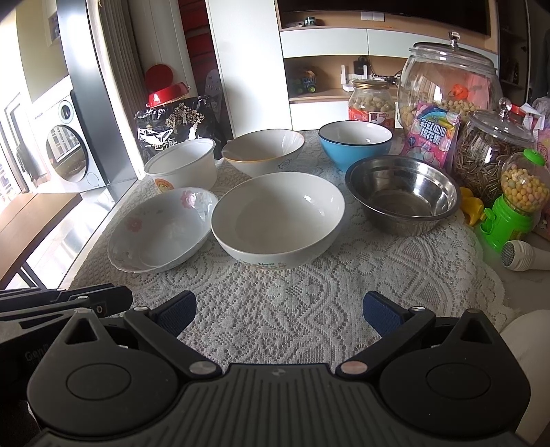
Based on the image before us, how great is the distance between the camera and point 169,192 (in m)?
0.417

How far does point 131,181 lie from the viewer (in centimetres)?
160.1

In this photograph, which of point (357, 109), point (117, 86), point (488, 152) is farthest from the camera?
point (117, 86)

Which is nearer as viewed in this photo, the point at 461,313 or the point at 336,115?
the point at 461,313

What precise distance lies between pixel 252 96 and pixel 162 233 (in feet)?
5.115

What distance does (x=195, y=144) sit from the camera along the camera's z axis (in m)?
0.499

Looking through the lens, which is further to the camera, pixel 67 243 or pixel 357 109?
pixel 67 243

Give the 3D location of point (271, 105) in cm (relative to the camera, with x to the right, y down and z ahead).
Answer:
(-5.0, -89.7, 166.1)

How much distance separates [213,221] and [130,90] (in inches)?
61.06

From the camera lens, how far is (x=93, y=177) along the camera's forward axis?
1.586 metres

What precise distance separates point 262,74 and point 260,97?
0.580 feet

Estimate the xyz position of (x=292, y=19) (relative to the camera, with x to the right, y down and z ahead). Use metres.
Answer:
(0.093, -1.496, 1.337)

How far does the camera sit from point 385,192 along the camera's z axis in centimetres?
38.8

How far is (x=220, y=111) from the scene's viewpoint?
1.857 metres

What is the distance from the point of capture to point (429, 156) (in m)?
0.406

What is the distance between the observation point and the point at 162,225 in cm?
39.8

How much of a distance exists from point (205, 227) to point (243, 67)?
157.3cm

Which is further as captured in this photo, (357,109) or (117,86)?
(117,86)

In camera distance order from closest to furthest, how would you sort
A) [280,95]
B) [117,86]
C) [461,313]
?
[461,313] → [117,86] → [280,95]

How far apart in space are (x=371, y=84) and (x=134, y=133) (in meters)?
1.423

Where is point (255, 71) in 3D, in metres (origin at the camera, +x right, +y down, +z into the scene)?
(-0.156, -1.093, 1.493)

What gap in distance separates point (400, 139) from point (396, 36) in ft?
4.492

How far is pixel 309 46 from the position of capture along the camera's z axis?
136.1 cm
